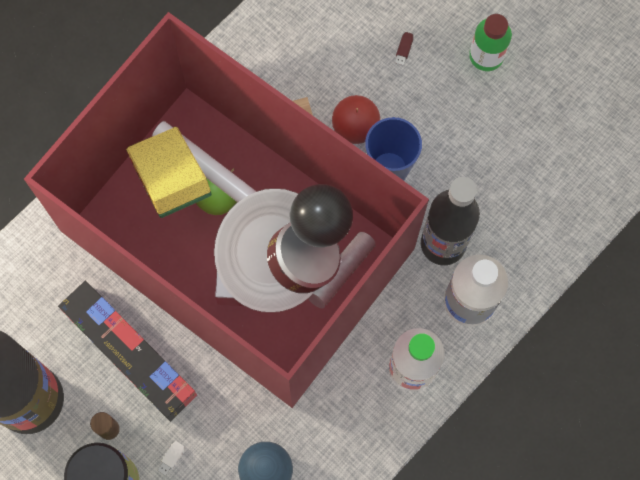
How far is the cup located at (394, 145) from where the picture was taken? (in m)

1.68 metres.

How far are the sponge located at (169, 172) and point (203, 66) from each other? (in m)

0.15 metres.

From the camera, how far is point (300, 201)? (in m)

1.47 metres.

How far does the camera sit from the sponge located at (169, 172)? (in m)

1.53 metres.

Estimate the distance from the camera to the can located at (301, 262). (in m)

1.50 metres.

